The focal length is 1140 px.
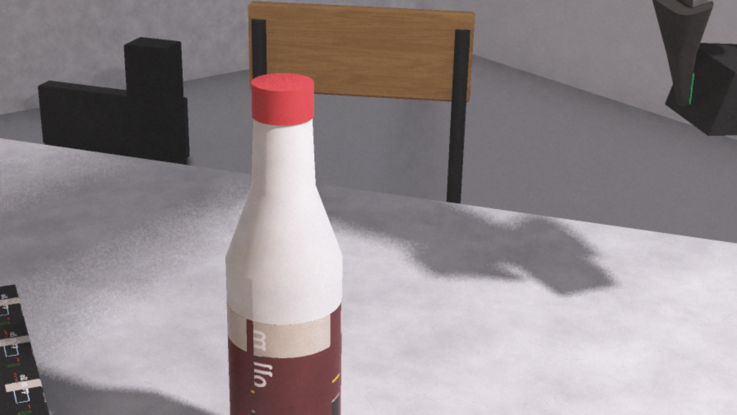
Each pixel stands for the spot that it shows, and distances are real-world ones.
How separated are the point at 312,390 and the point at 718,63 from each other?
318 mm

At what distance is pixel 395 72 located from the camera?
2126mm

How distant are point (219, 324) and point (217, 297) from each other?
4.0 centimetres

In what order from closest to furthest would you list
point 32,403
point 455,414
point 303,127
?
point 303,127 → point 32,403 → point 455,414

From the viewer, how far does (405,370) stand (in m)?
0.749

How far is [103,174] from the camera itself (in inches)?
41.73

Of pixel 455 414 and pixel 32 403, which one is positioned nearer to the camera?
pixel 32 403

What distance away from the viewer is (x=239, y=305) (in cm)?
57.0

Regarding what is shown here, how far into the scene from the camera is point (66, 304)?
2.704 ft

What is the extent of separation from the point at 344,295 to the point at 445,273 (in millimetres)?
87

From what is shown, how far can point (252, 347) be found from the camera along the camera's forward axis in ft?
1.881

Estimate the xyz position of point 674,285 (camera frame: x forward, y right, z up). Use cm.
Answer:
(87.3, 23.5, -6.0)

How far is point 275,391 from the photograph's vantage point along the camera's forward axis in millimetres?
579

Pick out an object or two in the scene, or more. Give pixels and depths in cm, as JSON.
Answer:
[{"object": "bottle", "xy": [284, 268], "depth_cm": 55.5}]

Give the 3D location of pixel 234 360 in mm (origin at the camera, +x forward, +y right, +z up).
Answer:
(588, -70, -79)

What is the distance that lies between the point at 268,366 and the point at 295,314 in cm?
3.3

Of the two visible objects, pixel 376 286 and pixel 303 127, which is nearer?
pixel 303 127

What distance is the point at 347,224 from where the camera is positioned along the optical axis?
967 millimetres
